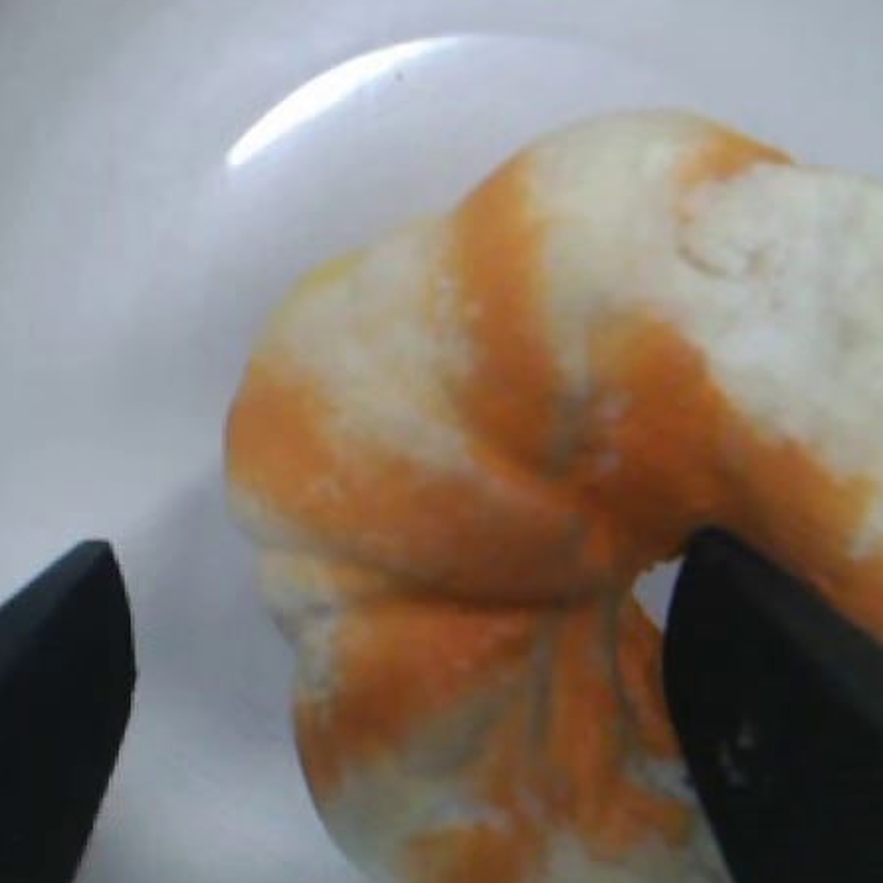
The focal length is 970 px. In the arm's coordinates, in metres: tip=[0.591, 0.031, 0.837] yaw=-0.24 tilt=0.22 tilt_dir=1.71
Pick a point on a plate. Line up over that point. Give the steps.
Plate: pixel (68, 181)
Where the gripper would land: (404, 617)
Error right in the picture ≈ -0.061 m
Error up in the picture ≈ 0.054 m
Picture right, in the arm's axes = (cos(yaw), sin(yaw)) = (cos(-0.24), sin(-0.24)) = (0.971, -0.238)
Picture up, in the arm's axes = (-sin(yaw), cos(yaw)) = (0.238, 0.971)
Move = error right × picture right + error up × picture up = -0.061 × (0.971, -0.238) + 0.054 × (0.238, 0.971) = (-0.046, 0.067) m
New position = tip + move = (0.591, 0.031) + (-0.046, 0.067) = (0.545, 0.098) m
Distance to move = √((-0.046)² + 0.067²) = 0.081 m
Lined up before the move (within 0.02 m)? 0.081 ≥ 0.02, so no
